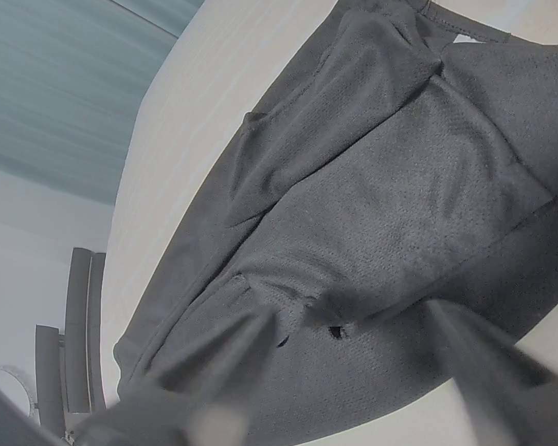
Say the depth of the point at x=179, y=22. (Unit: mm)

It's 1226 millimeters away.

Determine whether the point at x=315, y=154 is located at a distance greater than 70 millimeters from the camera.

yes

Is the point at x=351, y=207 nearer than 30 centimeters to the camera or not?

yes

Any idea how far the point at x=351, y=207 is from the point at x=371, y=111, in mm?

Just about 47 millimeters.

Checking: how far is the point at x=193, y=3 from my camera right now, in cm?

Roughly 115.1 centimeters from the viewpoint.

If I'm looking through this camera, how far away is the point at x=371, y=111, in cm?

Estimated at 11.3 centimeters.

